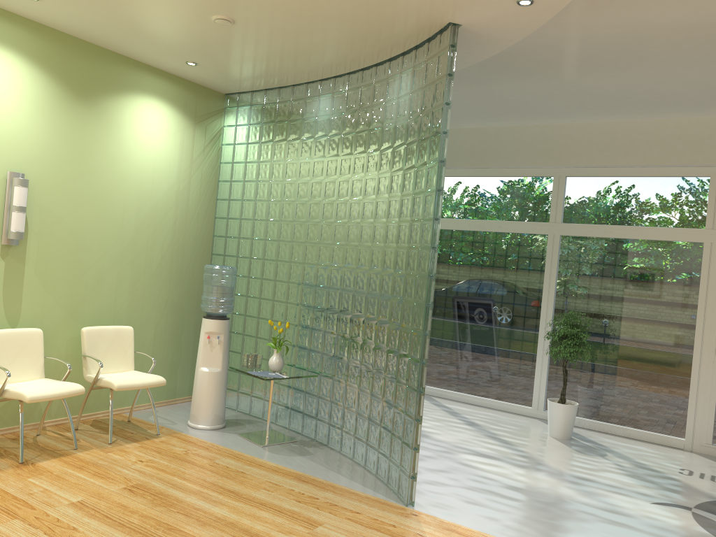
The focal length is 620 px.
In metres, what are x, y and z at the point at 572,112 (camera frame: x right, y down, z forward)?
(2.35, -1.70, 6.79)

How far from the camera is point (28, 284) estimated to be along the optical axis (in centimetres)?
512

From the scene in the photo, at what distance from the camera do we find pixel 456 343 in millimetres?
8028

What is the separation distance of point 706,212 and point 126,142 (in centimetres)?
592

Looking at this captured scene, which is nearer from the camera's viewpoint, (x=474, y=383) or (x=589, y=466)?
(x=589, y=466)

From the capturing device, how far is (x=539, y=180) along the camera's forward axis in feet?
24.7

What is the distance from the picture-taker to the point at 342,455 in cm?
530

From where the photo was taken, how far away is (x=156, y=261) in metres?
6.18

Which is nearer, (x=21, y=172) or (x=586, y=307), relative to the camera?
(x=21, y=172)

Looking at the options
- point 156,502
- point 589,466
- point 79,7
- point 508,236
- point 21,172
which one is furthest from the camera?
point 508,236

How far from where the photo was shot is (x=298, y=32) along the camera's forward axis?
4702 mm

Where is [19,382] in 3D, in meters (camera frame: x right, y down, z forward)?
(-2.66, 0.89, 4.87)

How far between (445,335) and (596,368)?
190 centimetres

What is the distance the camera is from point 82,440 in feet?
16.7

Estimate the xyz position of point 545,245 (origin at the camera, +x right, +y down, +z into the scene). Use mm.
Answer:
(2253, -282, 7468)

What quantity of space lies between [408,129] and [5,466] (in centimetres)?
381

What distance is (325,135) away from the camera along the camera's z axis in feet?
19.0

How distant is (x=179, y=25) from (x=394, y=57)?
5.62 feet

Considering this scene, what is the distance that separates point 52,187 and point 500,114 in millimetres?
4744

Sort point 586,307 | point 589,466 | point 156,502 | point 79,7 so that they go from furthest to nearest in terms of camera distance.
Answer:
point 586,307, point 589,466, point 79,7, point 156,502

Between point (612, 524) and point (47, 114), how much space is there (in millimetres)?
5373

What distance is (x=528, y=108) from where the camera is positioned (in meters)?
6.78
